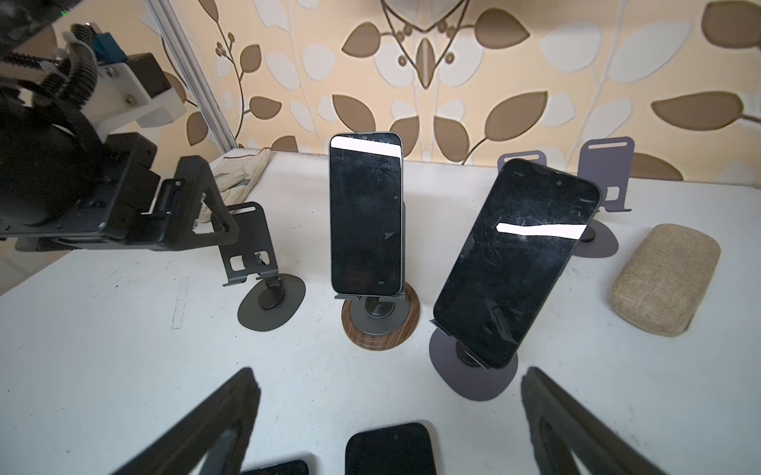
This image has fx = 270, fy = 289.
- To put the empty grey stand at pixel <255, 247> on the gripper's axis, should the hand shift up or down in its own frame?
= down
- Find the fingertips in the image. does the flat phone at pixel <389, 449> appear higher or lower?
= lower
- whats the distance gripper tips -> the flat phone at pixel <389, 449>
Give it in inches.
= 6.9
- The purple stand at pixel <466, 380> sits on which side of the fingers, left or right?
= right
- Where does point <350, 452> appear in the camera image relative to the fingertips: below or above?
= below
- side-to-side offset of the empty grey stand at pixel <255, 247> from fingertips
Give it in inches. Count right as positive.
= -6.0
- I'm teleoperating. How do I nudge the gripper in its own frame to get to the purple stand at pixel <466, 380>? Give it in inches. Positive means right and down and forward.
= (3.0, 5.8, 4.3)
